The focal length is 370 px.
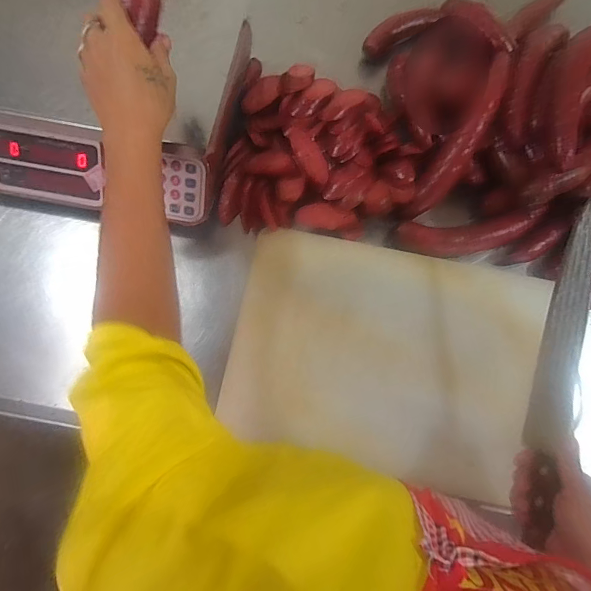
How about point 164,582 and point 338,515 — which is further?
point 338,515

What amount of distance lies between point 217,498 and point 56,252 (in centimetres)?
46.3

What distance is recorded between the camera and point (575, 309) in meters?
0.40

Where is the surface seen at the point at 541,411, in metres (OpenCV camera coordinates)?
(0.264, 0.124, 0.395)

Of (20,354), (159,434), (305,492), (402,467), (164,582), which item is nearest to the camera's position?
(164,582)

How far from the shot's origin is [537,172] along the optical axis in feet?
1.63

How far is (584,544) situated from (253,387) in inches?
13.51

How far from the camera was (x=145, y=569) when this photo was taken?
0.16m

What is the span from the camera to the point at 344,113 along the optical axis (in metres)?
0.50

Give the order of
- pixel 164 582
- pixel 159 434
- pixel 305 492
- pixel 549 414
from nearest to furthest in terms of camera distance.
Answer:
pixel 164 582, pixel 159 434, pixel 305 492, pixel 549 414

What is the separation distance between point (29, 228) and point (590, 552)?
74.0 cm

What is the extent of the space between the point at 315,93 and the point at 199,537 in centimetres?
52.6

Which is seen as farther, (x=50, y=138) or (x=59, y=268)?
(x=59, y=268)

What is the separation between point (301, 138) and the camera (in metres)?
0.49

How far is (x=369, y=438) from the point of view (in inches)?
17.69

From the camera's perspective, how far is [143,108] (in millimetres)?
310

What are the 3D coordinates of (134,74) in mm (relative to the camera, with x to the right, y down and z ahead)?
(-132, -182, 305)

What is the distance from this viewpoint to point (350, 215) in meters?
0.51

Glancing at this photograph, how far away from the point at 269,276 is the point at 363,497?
0.29 metres

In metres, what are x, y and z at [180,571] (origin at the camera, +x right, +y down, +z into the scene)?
(-0.049, 0.119, 0.160)

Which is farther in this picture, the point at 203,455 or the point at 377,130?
the point at 377,130

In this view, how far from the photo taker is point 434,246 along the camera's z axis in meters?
0.51

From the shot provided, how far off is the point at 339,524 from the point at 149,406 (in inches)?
5.52
